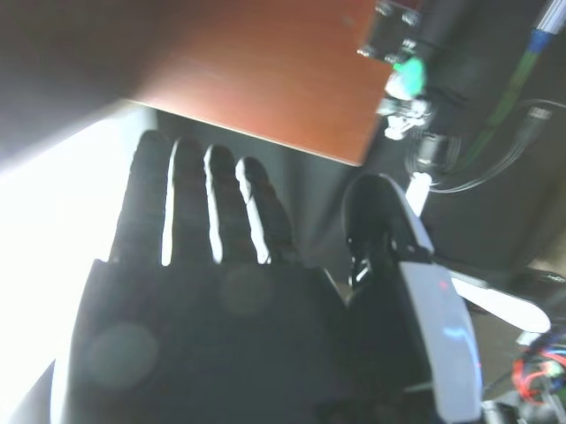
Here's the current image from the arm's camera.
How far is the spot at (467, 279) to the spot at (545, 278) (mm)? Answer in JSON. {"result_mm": 117}
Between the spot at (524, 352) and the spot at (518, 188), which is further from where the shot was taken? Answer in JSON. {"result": "spot at (518, 188)"}
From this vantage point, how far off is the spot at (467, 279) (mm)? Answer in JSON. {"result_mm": 502}
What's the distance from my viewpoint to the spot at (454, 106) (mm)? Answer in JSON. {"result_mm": 441}
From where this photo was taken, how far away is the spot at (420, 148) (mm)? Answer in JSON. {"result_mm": 518}
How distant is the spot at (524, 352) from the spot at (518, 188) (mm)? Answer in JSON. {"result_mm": 930}
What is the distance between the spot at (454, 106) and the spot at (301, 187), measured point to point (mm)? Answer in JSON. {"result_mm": 614}
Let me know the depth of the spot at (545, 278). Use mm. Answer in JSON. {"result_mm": 469}
